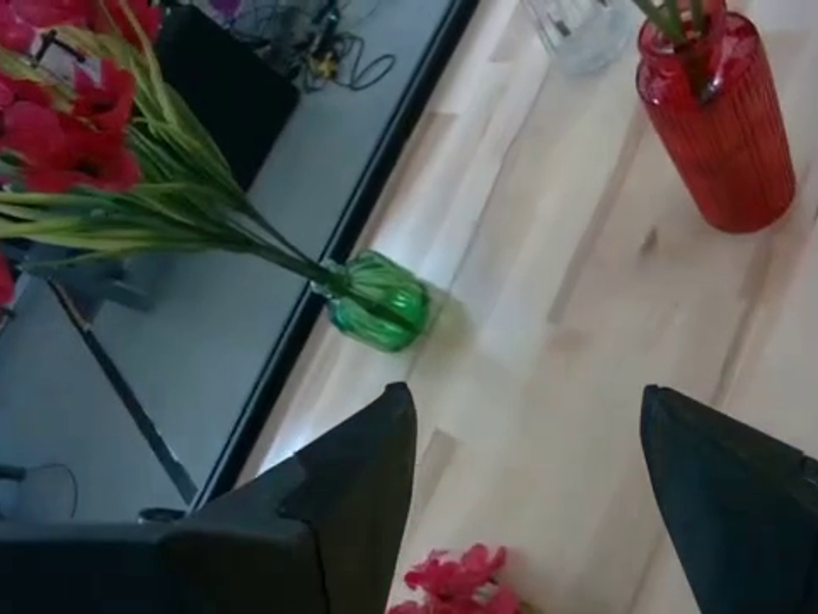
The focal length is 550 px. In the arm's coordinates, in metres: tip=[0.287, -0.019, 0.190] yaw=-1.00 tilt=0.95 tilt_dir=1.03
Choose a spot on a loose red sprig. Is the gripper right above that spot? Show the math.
Loose red sprig: pixel (460, 579)
Spot straight below the gripper: (727, 513)
Offset right in the image ≈ -0.139 m
Offset up in the image ≈ -0.027 m
Image right, in the arm's axes = (cos(yaw), sin(yaw)) = (cos(-1.00), sin(-1.00)) = (0.540, -0.841)
Image up, in the arm's axes = (-sin(yaw), cos(yaw)) = (0.841, 0.540)
Move = offset right · image right + offset up · image up = -0.139 · (0.540, -0.841) + (-0.027) · (0.841, 0.540) = (-0.098, 0.102) m
Goal = tip + move = (0.287, -0.019) + (-0.098, 0.102) = (0.189, 0.083) m
Distance to move = √((-0.098)² + 0.102²) = 0.141 m
Lined up (within 0.02 m)? 0.141 ≥ 0.02, so no
